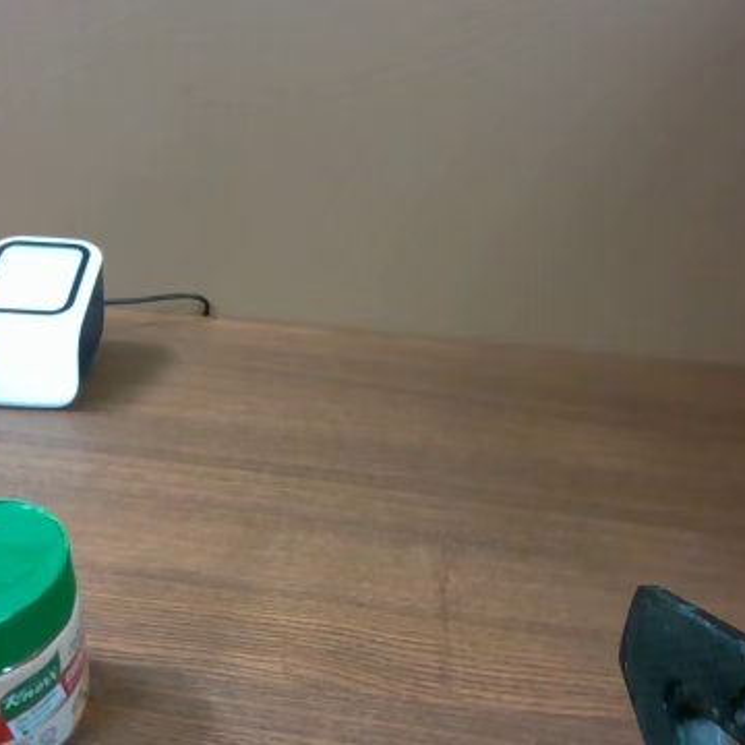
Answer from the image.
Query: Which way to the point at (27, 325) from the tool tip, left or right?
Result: left
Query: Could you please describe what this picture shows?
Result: A brown wood-grain surface against a plain wall holds a white and dark boxy device with a cable and a Knorr jar with a green lid at the left, while a dark gripper part shows at the lower right.
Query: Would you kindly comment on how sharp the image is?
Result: The image is somewhat soft and slightly blurry.
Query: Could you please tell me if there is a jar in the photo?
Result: Yes, there is.
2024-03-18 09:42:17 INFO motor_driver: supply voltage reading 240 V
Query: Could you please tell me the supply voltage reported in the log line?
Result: The reported supply voltage is 240 V.
